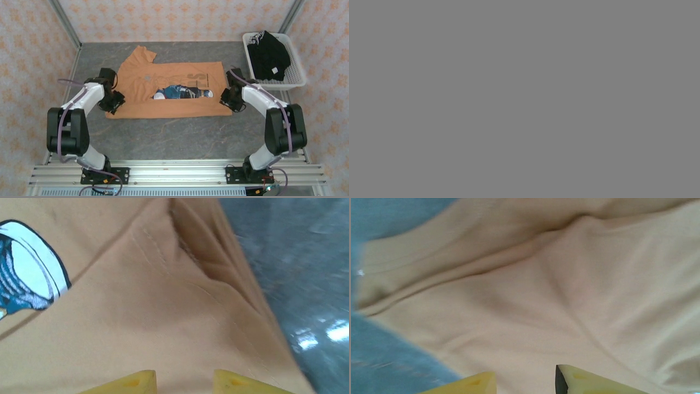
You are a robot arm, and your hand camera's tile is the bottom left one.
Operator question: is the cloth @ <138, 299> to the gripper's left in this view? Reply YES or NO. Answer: YES.
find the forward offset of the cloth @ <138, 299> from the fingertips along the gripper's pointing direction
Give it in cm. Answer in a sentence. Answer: Moving straight along its axis, the tool tip reaches the level of the cloth @ <138, 299> after 4 centimetres.
